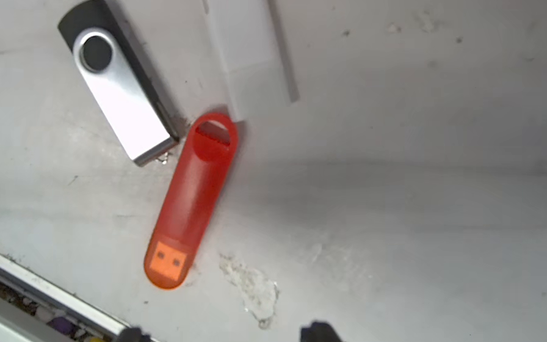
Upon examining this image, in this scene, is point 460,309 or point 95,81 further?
point 460,309

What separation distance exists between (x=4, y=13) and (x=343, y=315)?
160 mm

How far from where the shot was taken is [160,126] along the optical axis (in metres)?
0.14

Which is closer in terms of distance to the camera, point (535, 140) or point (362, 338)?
point (535, 140)

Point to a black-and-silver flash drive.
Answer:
(118,79)

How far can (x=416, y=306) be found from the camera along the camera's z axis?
0.16m

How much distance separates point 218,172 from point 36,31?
3.22 inches

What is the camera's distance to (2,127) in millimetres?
145

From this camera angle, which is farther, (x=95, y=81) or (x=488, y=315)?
(x=488, y=315)

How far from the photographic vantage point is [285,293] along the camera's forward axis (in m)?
0.16

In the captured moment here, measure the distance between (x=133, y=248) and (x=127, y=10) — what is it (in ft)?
0.27

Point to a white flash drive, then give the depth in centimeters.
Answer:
[246, 27], 12.7 centimeters

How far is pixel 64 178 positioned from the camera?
0.490 ft

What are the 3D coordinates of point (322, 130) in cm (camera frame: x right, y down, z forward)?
(1.6, -1.3, 14.2)

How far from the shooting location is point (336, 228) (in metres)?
0.15

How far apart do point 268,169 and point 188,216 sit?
0.104ft

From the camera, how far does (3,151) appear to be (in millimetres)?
147

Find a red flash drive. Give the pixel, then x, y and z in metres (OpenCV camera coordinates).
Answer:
(191, 200), at (-0.029, 0.009, 0.142)

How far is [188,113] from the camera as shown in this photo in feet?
0.47

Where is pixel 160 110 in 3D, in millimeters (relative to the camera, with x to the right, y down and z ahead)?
(-40, -20, 137)
